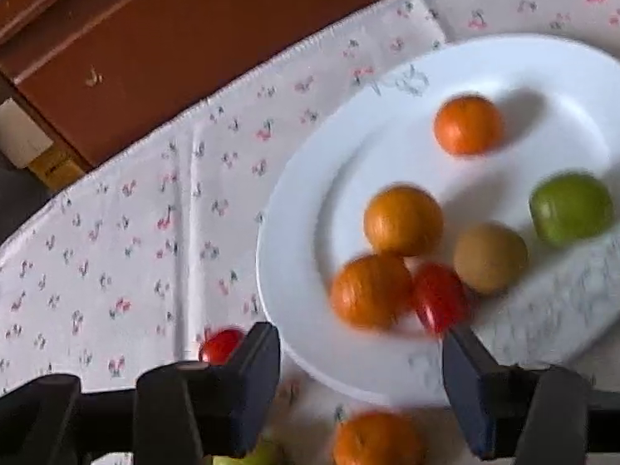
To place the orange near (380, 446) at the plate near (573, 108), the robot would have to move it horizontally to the right in the image.
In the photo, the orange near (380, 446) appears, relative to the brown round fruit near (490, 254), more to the left.
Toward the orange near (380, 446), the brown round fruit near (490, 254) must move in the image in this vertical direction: down.
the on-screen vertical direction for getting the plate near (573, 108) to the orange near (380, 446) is down
